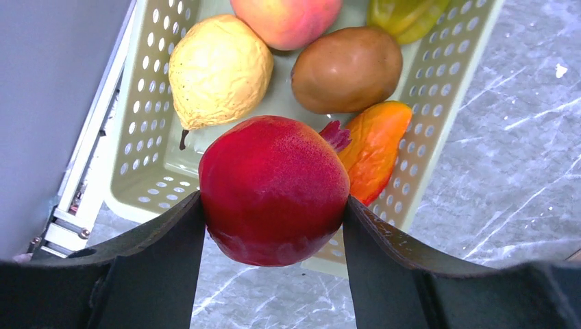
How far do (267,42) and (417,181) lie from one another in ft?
0.47

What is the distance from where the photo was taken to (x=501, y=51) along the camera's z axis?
0.27 meters

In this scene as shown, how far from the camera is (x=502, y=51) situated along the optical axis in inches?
10.49

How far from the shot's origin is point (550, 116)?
0.28m

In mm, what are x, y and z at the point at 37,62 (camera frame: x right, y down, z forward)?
(-187, -77, 216)

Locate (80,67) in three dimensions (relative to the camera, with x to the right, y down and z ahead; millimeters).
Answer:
(-182, -86, 254)

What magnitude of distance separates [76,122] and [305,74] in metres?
0.23

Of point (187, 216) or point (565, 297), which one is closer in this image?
point (565, 297)

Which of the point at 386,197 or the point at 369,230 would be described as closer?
the point at 369,230

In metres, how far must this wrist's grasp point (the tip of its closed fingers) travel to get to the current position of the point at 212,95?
0.09

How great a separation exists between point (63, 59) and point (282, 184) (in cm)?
23.5

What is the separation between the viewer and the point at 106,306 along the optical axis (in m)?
0.06

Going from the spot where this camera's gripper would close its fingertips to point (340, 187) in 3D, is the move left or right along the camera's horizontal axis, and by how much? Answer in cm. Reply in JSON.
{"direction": "right", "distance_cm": 2.8}

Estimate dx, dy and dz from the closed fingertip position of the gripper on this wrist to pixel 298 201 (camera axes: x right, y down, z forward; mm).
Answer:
(9, -4, -34)

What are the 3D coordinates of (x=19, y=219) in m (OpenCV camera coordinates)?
(-0.264, 0.052, 0.286)

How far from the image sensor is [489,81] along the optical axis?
0.27 meters

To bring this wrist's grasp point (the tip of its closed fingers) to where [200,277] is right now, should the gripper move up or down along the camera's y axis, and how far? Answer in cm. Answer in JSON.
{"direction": "down", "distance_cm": 9.7}

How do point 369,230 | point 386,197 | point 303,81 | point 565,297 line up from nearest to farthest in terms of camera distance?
point 565,297
point 369,230
point 303,81
point 386,197

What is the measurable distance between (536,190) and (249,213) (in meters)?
0.32

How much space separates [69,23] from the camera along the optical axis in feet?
0.73

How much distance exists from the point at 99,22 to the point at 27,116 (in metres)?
0.10

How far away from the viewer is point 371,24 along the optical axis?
0.22m

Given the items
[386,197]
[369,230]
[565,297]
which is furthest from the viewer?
[386,197]

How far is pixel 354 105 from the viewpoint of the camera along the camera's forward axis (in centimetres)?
22.4

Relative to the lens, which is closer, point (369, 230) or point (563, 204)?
point (369, 230)

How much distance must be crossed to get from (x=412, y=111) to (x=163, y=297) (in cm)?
21.9

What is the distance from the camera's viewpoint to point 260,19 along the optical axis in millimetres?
192
